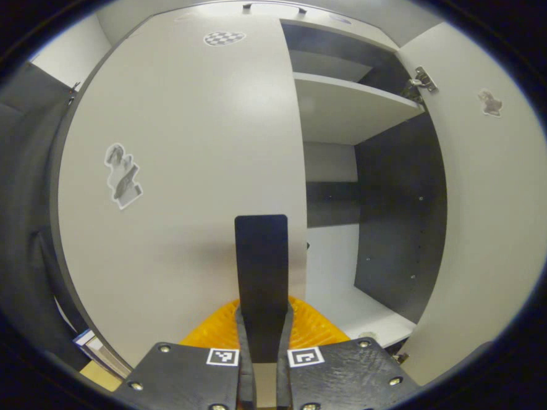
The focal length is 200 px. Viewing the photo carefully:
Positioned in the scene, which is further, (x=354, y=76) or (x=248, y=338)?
(x=354, y=76)

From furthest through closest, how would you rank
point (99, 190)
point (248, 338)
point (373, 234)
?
point (373, 234) → point (99, 190) → point (248, 338)

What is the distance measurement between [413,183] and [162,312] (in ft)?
1.364

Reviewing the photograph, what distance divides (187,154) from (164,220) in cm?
5.9

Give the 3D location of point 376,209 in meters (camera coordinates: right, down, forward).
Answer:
(0.237, 0.011, 0.413)

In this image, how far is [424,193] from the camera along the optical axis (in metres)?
0.267

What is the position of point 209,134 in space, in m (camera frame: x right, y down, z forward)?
(-0.048, -0.061, 0.136)

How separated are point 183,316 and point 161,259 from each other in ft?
0.200

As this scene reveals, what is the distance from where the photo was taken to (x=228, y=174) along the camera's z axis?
0.137 metres

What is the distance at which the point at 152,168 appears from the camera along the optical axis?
0.432 feet

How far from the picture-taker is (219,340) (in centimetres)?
7.5

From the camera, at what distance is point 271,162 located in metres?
0.139

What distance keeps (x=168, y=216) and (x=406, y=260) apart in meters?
0.399

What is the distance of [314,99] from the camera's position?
0.259m

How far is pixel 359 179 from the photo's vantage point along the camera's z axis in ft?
1.558

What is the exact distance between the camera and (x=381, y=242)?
0.393 meters

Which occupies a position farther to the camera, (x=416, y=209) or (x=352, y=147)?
(x=352, y=147)

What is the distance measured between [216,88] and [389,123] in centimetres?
33.3

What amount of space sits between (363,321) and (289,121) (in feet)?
1.442

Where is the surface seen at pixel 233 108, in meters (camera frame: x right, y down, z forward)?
(-0.031, -0.088, 0.139)

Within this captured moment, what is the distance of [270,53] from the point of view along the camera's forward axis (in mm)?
140

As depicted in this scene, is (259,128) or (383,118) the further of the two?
(383,118)

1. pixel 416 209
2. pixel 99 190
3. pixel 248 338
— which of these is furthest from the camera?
pixel 416 209
